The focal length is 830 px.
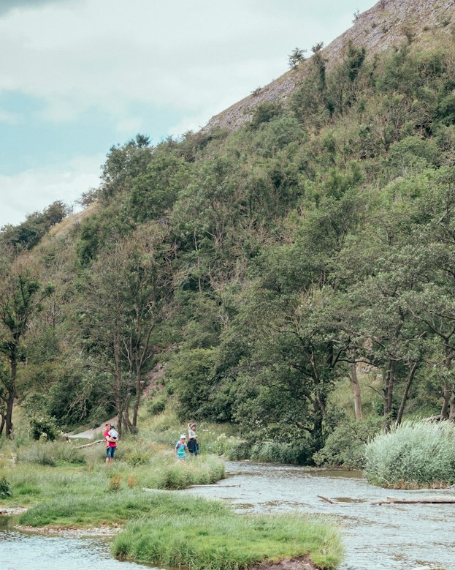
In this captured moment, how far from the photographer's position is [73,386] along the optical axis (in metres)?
75.5

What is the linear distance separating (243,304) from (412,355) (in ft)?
58.0

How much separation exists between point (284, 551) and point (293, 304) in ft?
118

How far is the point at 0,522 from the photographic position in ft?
78.3

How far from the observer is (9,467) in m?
35.3

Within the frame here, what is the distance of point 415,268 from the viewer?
147 ft

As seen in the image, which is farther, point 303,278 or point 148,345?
point 148,345

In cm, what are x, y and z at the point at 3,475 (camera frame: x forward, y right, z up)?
(3001, -785, -667)

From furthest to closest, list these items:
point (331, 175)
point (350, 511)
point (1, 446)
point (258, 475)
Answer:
point (331, 175), point (1, 446), point (258, 475), point (350, 511)

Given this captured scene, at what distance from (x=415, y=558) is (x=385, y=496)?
12.4m

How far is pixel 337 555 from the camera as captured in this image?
1670 centimetres

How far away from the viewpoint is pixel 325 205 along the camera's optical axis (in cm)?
6189

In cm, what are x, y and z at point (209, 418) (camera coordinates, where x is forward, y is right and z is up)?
(6733, -137, -1062)

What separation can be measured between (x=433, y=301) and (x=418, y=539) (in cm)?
2393

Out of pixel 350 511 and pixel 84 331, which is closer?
pixel 350 511

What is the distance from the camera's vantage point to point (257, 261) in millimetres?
68568

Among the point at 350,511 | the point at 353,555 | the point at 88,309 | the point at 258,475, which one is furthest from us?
the point at 88,309

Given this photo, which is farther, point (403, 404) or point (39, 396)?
point (39, 396)

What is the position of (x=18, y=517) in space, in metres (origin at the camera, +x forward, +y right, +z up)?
(24.75, -6.02, -6.70)

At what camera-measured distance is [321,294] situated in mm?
51639

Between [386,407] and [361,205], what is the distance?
18846mm

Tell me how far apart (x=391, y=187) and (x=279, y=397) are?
99.9 feet

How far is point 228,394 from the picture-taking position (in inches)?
2593
